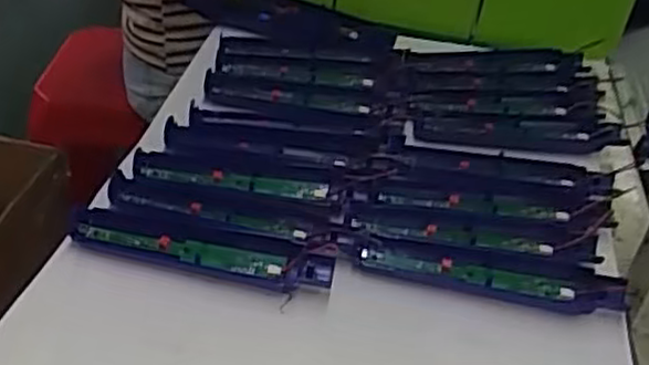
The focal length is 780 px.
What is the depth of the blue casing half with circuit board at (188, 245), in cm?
51.3
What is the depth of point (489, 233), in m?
0.541
